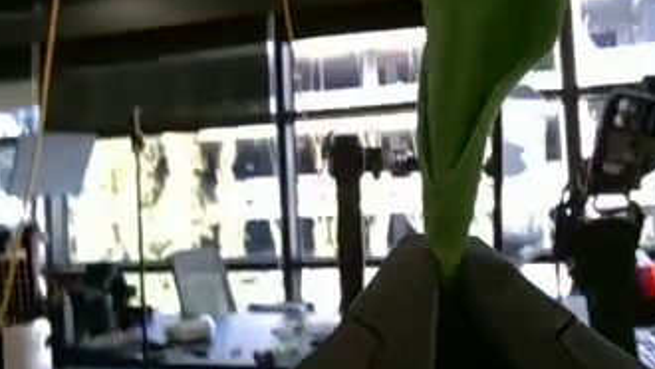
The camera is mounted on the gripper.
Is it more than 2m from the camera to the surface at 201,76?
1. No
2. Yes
2.
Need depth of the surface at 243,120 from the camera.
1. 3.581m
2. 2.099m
1.
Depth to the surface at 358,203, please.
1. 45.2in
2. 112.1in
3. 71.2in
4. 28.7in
1.
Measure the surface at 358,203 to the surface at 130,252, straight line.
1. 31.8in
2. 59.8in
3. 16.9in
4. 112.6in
4.
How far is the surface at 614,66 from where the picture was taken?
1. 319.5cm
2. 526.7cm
1.
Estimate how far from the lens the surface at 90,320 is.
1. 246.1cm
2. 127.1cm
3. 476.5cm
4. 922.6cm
1.
